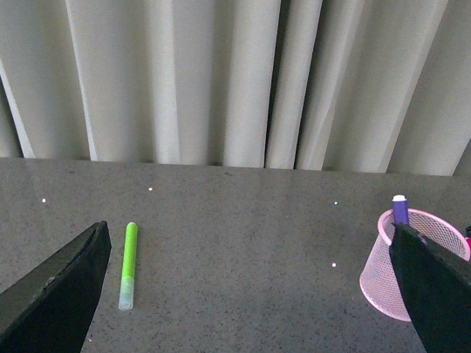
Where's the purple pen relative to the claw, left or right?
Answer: right
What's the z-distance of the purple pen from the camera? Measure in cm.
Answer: 39.0
